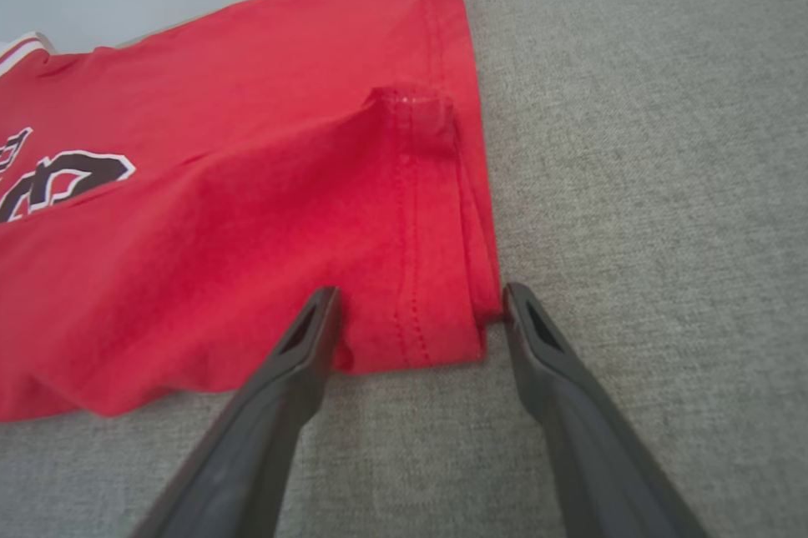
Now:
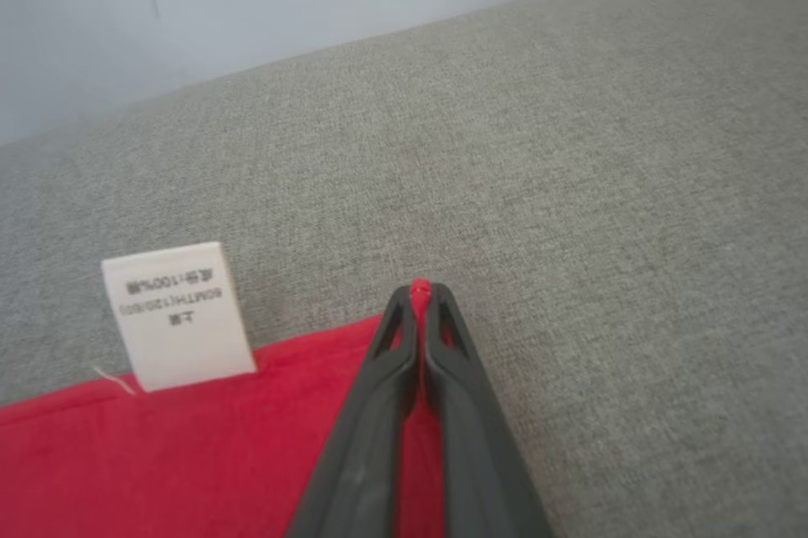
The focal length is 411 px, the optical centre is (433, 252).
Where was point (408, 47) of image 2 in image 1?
out of view
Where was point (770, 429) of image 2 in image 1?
[737, 44]
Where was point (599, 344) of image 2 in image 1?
[629, 16]
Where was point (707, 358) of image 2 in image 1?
[701, 19]
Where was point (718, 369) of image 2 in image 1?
[707, 23]
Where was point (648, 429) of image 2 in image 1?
[654, 44]
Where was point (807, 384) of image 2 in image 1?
[769, 29]
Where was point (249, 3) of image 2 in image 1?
out of view
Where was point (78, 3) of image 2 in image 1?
out of view
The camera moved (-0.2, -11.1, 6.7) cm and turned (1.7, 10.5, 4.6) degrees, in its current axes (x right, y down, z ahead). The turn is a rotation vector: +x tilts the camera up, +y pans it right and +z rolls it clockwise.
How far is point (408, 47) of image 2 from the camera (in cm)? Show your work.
Match in image 1: out of view, so can't triangulate
Depth by eye ~ 19.1 cm
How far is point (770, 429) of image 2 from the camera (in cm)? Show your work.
Match in image 1: (737, 44)
Lens distortion: too large to triangulate
Depth by eye ~ 8.5 cm
